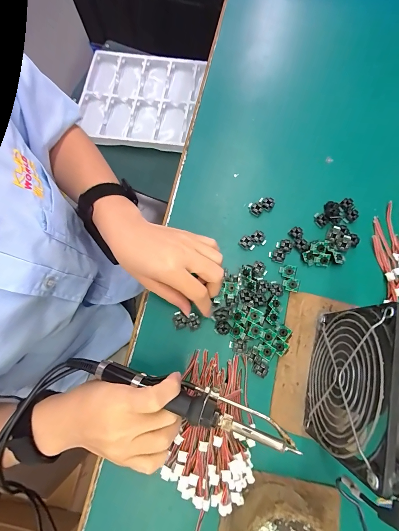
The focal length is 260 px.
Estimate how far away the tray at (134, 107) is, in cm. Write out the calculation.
Opposite edges: (80, 95), (194, 108)
Physical span across the line of sight ~ 30.4 cm
Apparent span = sqrt((194 - 80)**2 + (108 - 95)**2) = 115 px
Depth = focal length * physical span / apparent span = 260 * 30.4 / 115 = 68.7 cm
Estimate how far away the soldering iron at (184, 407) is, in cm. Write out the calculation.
Opposite edges: (67, 364), (300, 452)
Physical span across the line of sight ~ 21.9 cm
Apparent span = sqrt((300 - 67)**2 + (452 - 364)**2) = 249 px
Depth = focal length * physical span / apparent span = 260 * 21.9 / 249 = 22.9 cm
